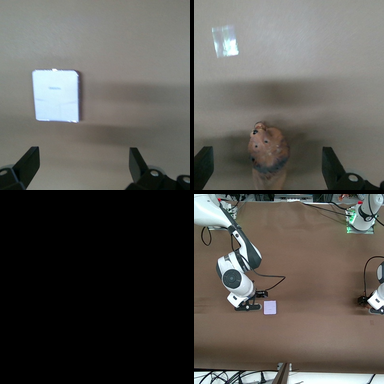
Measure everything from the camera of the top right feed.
Operator: Under 40 mm from my fingertips to the lion at (267,155)? Write 1 for yes and 0 for no.
Robot: 1
